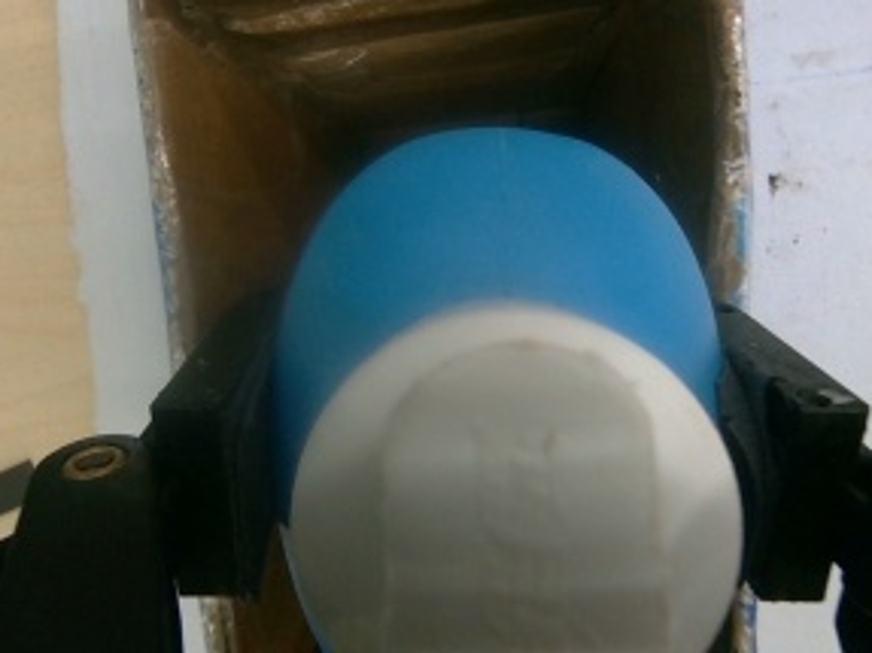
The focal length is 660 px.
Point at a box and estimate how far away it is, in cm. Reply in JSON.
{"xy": [341, 37], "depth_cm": 17.0}
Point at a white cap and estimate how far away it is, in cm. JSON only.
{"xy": [514, 523], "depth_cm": 5.8}
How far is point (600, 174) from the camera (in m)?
0.086
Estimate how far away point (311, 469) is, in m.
0.066
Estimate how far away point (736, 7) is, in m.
0.106
